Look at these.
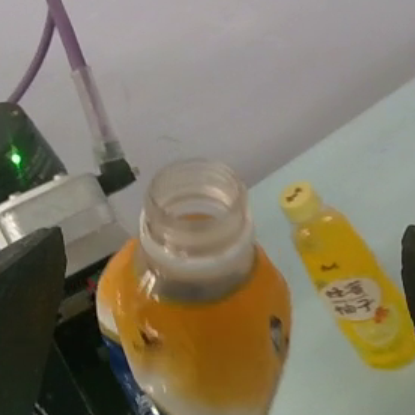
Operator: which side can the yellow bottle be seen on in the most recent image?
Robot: right
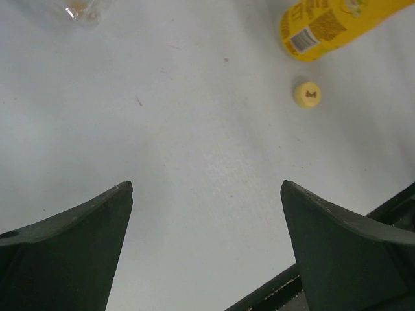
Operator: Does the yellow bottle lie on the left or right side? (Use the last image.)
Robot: right
